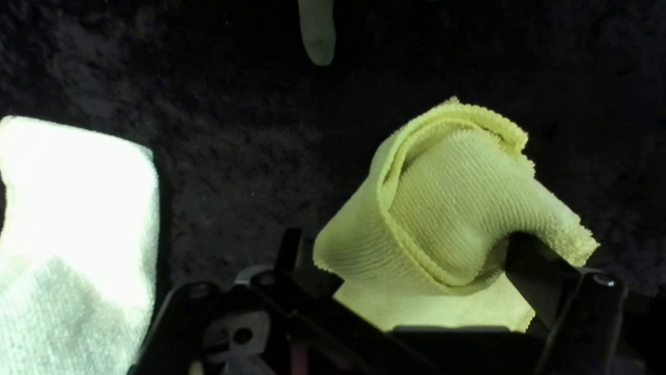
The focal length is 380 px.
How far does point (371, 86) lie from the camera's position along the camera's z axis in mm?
223

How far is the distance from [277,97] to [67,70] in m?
0.132

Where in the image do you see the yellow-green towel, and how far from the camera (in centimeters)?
[442,198], 15.0 centimeters

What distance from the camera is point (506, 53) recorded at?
0.712ft

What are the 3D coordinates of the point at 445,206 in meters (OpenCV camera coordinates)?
(0.043, 0.006, 0.150)

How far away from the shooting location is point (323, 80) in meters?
0.225

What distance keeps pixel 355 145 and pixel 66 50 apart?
187 mm

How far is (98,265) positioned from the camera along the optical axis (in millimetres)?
203

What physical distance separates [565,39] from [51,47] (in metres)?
0.305

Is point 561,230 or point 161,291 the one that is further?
point 161,291

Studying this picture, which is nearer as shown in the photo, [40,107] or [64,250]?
[64,250]

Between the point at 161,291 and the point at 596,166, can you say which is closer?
the point at 596,166

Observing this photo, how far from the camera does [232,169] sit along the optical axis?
0.232 meters

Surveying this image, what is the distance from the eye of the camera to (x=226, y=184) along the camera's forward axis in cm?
23.3

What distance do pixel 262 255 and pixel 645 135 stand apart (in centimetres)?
23.1

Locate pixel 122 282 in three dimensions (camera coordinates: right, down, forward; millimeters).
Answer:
(-116, 50, 208)

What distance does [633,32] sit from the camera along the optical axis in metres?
0.212

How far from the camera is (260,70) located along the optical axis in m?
0.227
